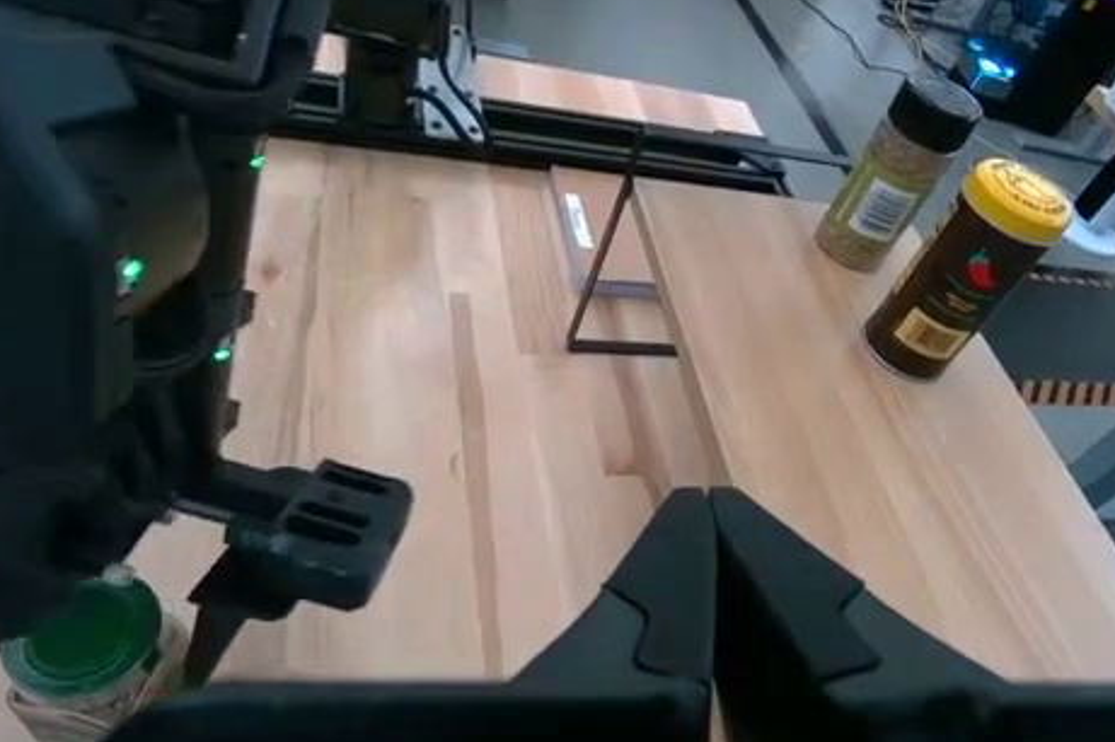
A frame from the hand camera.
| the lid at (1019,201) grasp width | 4.9 cm |
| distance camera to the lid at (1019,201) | 35.8 cm |
